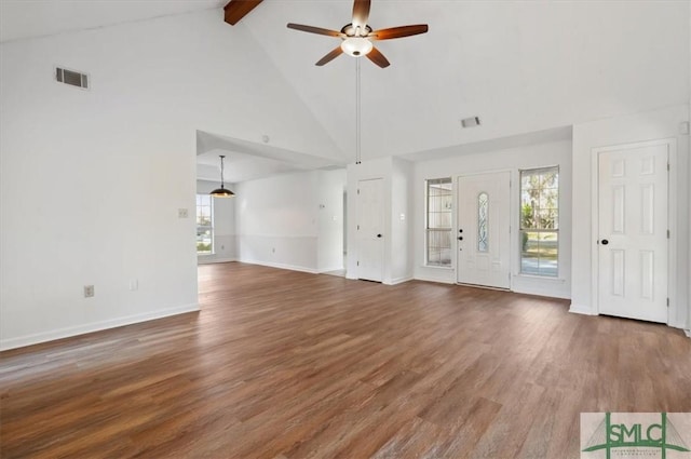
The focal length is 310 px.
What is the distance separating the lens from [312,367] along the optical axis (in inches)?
107

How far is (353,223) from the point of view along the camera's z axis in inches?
288

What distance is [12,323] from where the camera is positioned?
10.6 ft

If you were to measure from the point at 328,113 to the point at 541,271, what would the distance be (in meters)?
4.78

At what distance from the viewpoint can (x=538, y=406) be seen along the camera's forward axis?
212 centimetres

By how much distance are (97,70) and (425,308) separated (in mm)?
5169

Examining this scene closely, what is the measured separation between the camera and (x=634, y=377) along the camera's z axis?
8.27ft

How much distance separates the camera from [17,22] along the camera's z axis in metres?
2.92

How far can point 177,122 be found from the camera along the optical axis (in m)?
4.37

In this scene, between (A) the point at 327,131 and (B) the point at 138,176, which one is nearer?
(B) the point at 138,176

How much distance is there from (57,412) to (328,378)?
184 centimetres

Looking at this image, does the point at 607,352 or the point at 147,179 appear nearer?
the point at 607,352

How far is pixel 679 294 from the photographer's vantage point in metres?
3.75

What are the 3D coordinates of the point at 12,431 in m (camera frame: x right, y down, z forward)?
(-2.01, 1.22, 1.90)

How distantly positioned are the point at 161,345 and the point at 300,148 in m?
4.04

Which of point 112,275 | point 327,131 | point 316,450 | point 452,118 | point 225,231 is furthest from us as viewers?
point 225,231

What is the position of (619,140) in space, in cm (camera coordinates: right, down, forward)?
(356, -115, 409)

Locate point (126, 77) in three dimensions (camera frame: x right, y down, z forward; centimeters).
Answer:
(-272, -189, 391)

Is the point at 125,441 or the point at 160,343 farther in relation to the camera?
the point at 160,343

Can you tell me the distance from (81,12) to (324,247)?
6294 millimetres

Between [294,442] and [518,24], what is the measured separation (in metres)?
4.62

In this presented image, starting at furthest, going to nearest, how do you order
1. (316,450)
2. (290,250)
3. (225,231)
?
(225,231), (290,250), (316,450)

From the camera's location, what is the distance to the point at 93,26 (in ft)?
11.8
